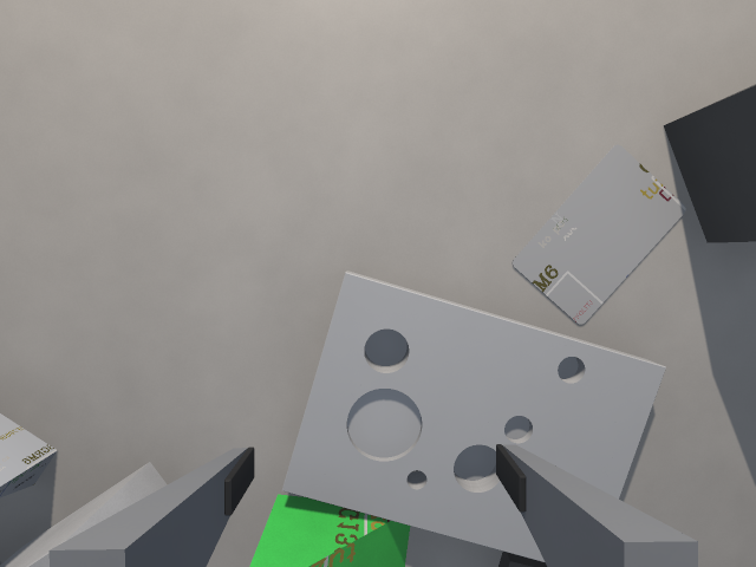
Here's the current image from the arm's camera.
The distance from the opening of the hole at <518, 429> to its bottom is 0.2 inches.
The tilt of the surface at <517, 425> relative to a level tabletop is 0 deg.
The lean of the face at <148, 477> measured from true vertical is 0 deg.
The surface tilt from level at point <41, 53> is 0 deg.
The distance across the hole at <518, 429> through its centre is 0.6 inches.
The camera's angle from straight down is 5 deg.
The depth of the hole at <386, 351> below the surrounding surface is 0.5 inches.
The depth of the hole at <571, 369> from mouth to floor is 0.3 inches.
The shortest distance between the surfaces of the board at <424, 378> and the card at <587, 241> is 0.3 inches.
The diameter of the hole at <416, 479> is 0.4 inches.
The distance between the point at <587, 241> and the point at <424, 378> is 4.6 inches.
